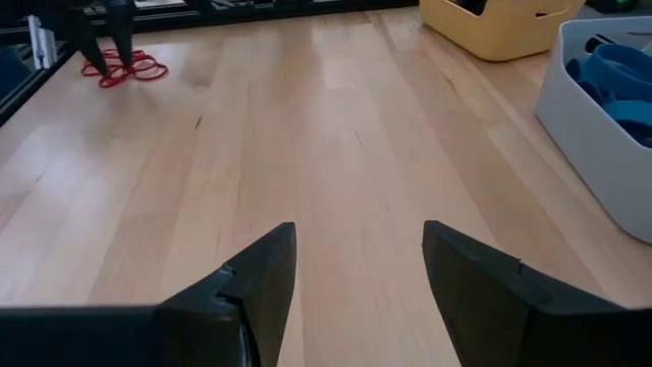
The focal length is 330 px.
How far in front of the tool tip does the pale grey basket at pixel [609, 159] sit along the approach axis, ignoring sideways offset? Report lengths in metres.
Around 0.132 metres forward.
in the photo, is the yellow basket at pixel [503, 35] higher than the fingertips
Yes.
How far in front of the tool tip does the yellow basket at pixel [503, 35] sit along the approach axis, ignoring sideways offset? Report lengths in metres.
Around 0.324 metres forward.
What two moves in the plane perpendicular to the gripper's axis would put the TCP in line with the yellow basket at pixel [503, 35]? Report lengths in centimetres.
It's 19.5 centimetres right and 8.4 centimetres up in the gripper's frame.
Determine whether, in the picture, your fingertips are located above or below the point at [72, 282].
In the picture, the fingertips are above the point at [72, 282].
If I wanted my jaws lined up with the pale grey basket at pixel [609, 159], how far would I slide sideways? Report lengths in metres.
Close to 0.192 metres right.
